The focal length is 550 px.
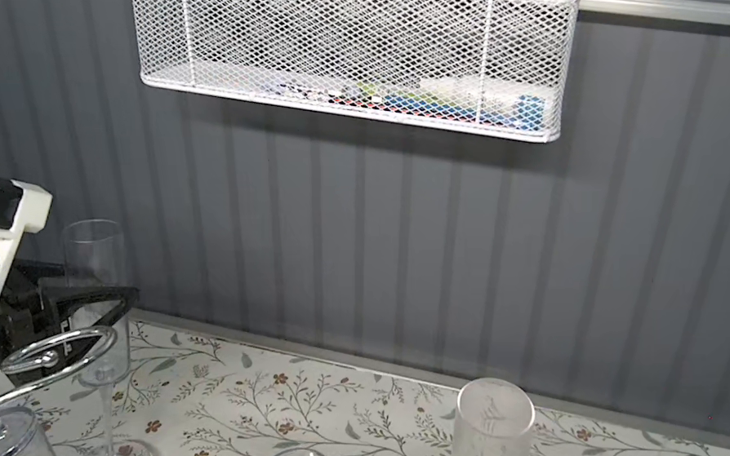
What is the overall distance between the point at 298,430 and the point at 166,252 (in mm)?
315

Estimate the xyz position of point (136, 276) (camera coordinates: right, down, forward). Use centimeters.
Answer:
(-32.7, 6.3, 84.2)

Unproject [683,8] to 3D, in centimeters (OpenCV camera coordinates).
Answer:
(28.3, -18.3, 45.2)

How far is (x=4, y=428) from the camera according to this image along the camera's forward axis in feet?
1.144

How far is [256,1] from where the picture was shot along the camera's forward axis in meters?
0.468

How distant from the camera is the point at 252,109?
0.660 meters

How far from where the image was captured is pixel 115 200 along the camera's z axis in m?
0.788

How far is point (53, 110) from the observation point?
0.753 m

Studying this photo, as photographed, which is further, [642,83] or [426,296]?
[426,296]

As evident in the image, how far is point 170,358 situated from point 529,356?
1.509ft

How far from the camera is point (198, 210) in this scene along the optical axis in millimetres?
750

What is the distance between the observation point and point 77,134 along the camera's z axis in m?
0.758

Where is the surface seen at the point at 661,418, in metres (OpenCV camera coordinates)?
(0.373, 0.223, 0.666)

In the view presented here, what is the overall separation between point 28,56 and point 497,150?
1.960 feet

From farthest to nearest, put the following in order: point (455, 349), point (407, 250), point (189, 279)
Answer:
point (189, 279), point (455, 349), point (407, 250)

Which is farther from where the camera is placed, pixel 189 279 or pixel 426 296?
pixel 189 279

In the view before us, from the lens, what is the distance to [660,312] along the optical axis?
60.5 cm

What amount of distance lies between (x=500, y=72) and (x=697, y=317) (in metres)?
0.377

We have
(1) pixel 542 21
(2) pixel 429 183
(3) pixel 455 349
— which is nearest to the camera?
(1) pixel 542 21

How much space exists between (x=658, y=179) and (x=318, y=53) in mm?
364

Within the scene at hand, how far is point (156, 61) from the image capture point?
1.730 feet

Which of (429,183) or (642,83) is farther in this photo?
(429,183)

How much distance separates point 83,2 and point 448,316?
0.563 m
